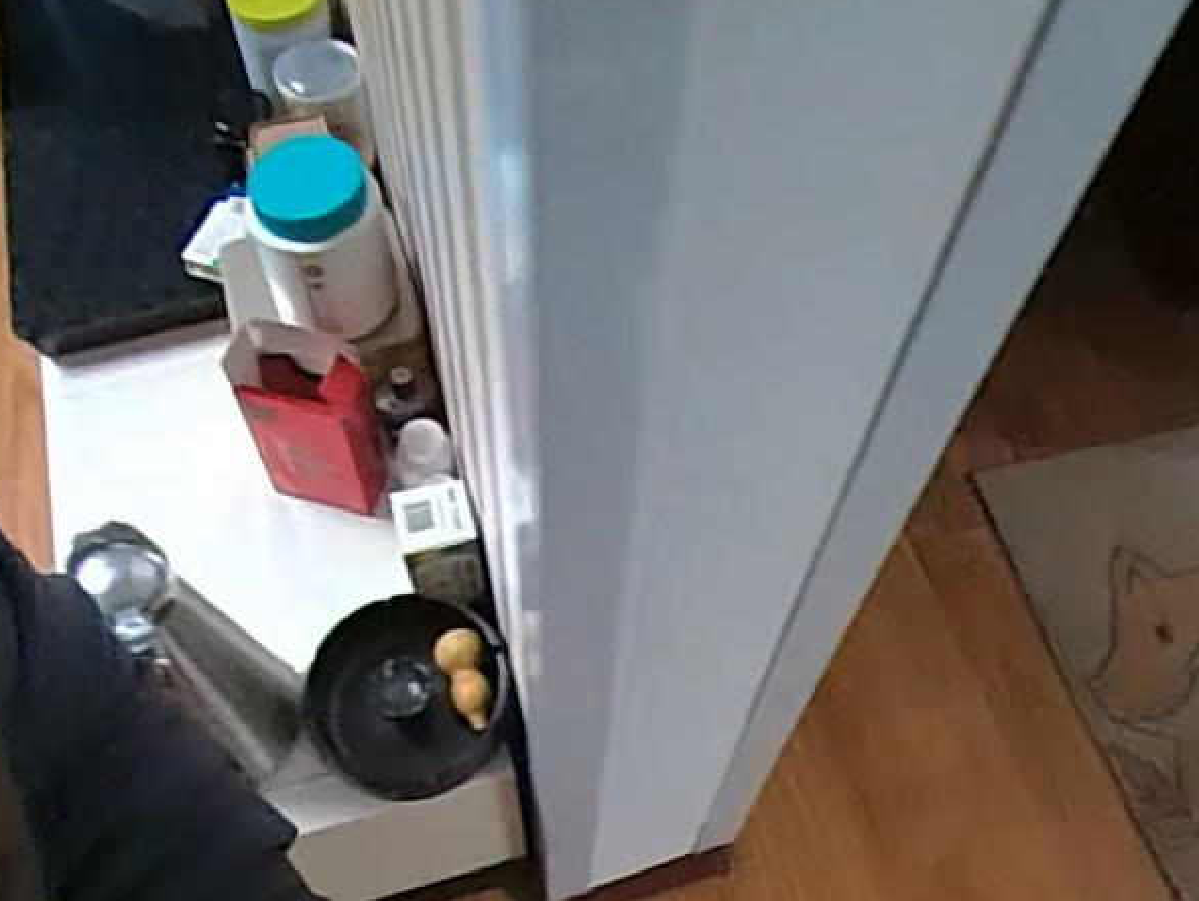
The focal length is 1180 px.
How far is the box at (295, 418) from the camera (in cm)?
112.0
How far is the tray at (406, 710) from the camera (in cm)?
105.4
